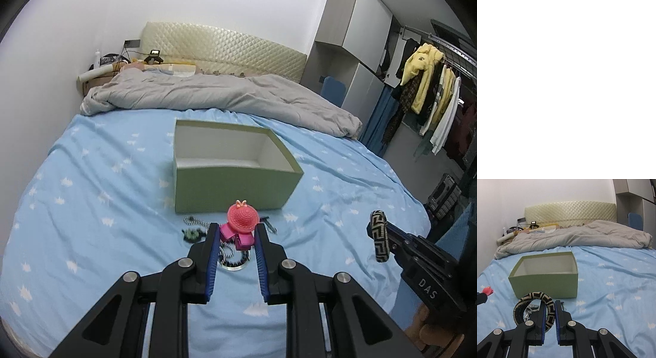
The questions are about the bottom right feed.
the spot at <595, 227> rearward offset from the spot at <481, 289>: 81.3 cm
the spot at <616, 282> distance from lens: 42.1 cm
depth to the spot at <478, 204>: 80.8 cm
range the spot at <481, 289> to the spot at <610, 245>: 95.8 cm
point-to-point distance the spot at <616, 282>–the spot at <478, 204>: 173.3 cm
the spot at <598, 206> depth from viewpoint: 158.7 cm
